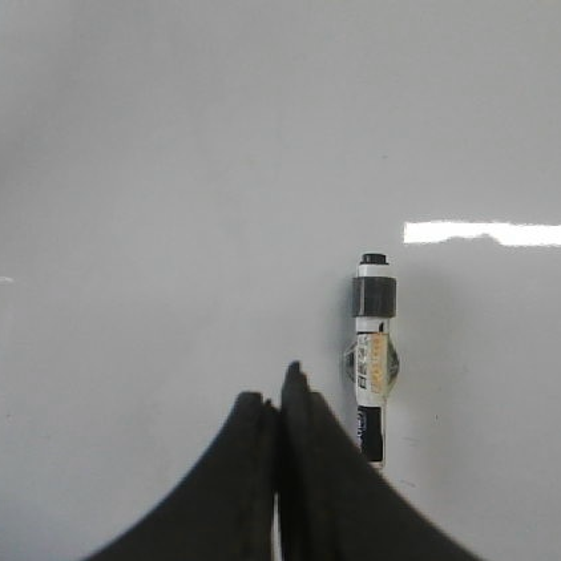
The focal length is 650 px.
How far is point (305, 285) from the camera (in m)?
0.375
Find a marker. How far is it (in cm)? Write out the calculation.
Pixel: (371, 359)
Endpoints: (344, 360), (398, 360)
Size in pixels = 398 - 344 = 54 px
Actual size: about 2.9 cm
Distance from the camera = focal length * actual size / size in pixels = 650 * 2.9 / 54 = 34.9 cm
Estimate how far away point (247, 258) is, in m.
0.378
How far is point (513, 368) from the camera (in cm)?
36.3
